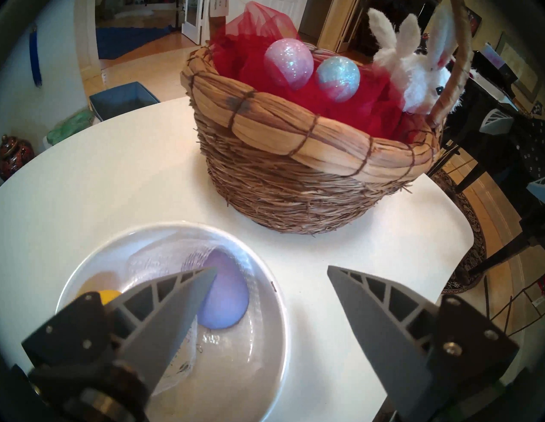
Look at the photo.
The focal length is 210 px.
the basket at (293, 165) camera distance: 0.127 m
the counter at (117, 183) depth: 0.205 m
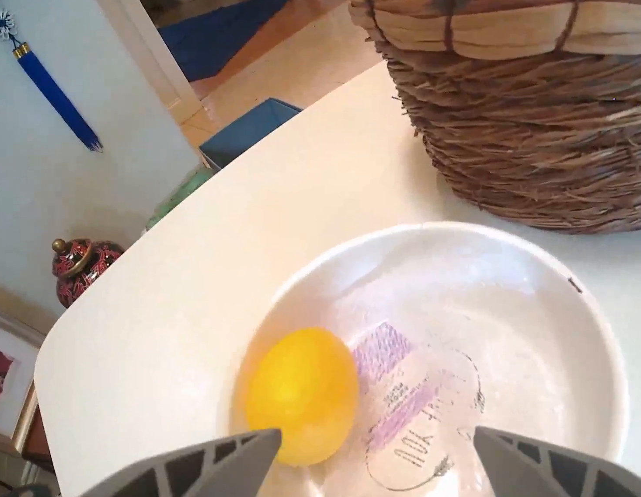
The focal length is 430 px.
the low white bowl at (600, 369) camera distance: 0.120 m
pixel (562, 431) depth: 0.131 m
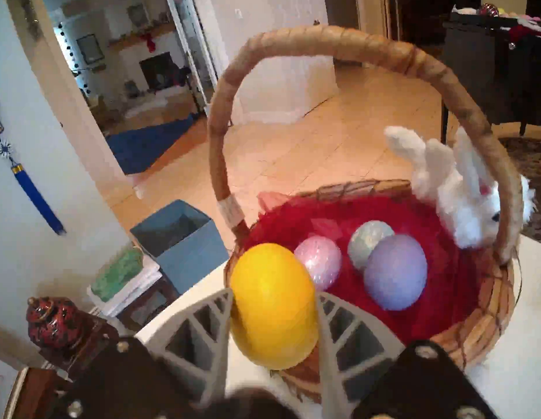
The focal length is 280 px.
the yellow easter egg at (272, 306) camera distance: 0.115 m
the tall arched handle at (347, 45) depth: 0.131 m
